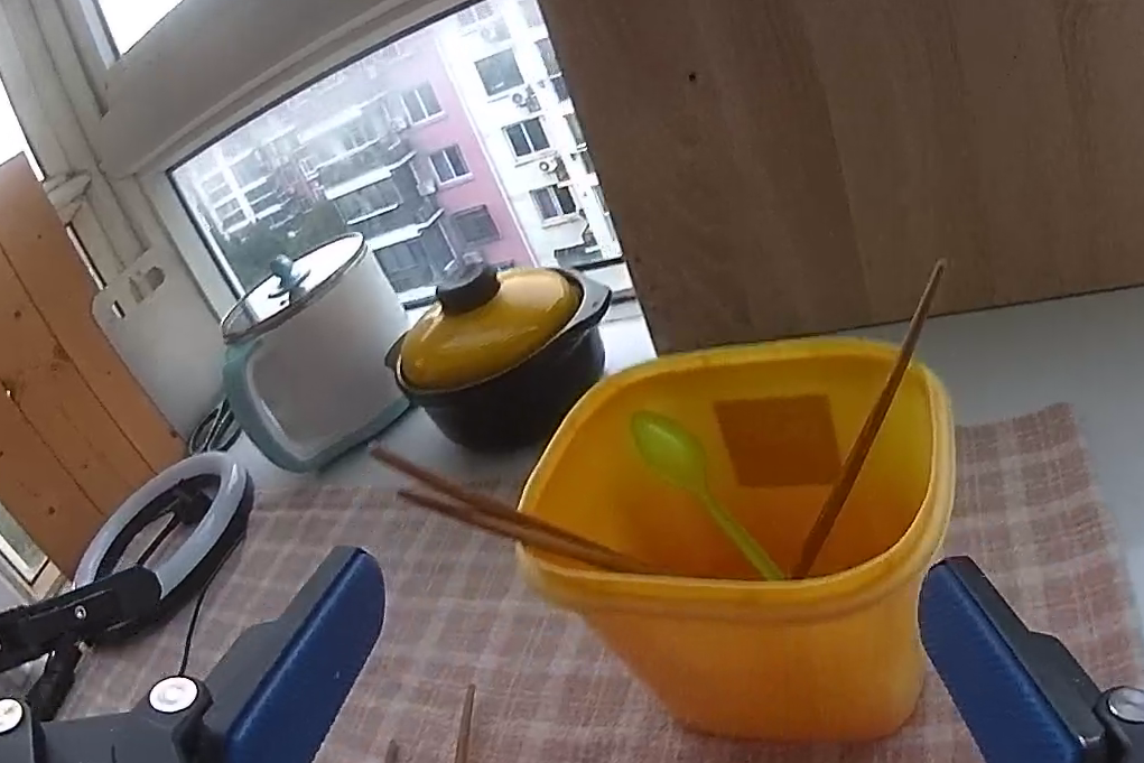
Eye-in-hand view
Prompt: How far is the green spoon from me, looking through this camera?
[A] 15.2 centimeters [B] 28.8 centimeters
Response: B

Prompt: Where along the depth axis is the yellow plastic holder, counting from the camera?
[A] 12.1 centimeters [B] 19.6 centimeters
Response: B

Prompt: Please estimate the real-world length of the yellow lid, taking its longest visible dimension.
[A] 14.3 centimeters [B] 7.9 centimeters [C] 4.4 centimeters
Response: A

